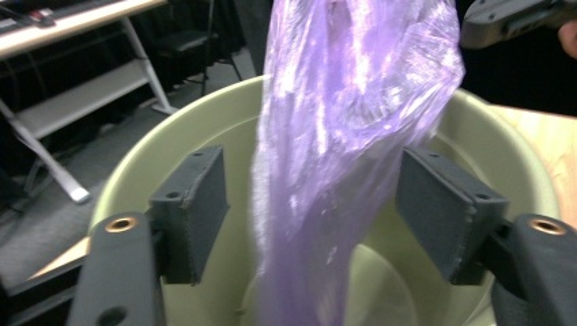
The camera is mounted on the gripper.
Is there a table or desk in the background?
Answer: Yes, there is a desk in the background.
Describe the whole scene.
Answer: A gripper with dark jaws is positioned over a pale green, round container, with purple see-through plastic hanging down into it. The container sits on a light wooden surface. Behind it are a desk with light-coloured legs and a dark grey floor.
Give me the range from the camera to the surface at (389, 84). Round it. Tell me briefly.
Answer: The depth at the surface at (389, 84) is 15 cm.
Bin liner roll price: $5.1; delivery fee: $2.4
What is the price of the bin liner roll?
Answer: $5.1
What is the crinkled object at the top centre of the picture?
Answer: A purple see-through plastic bag
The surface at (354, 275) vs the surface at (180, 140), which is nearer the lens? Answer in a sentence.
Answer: Comparing the surface at (354, 275) with the surface at (180, 140), the nearer to the camera is the surface at (180, 140).
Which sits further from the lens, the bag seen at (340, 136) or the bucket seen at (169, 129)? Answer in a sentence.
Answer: Of the bucket seen at (169, 129) and the bag seen at (340, 136), the camera is farther from the bucket.
